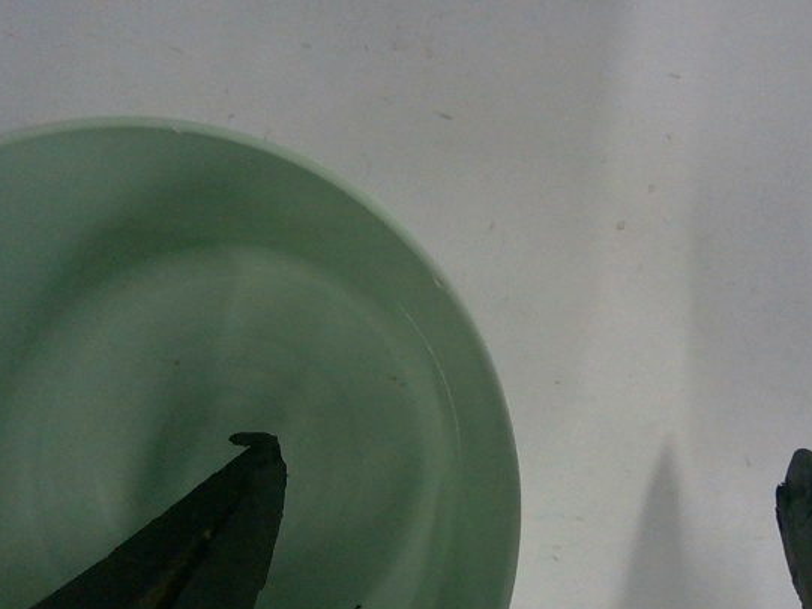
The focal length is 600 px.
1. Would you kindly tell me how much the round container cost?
I'm sorry, but I can't tell its price from the photo.
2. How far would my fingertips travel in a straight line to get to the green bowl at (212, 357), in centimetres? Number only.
7.2
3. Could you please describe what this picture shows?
The picture shows part of a round green bowl on a whitish, lightly marked surface, with the dark tips of a gripper reaching in from the bottom and right edges.
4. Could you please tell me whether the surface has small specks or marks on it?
Yes, there are small specks and marks scattered across the surface.
